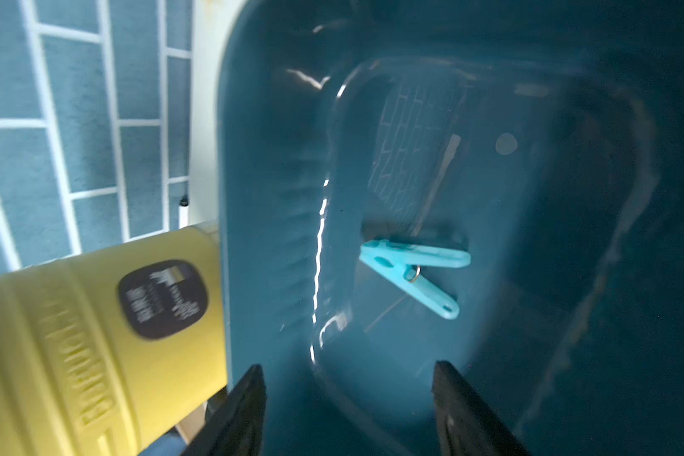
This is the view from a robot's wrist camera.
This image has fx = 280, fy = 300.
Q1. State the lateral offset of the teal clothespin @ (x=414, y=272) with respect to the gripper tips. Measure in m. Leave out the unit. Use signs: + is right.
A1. 0.036

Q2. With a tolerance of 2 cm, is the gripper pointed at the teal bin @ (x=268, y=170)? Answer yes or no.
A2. no

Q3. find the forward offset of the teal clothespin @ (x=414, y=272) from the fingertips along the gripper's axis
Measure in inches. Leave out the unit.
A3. 2.3

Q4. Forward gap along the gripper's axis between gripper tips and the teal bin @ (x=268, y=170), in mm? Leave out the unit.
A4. 75

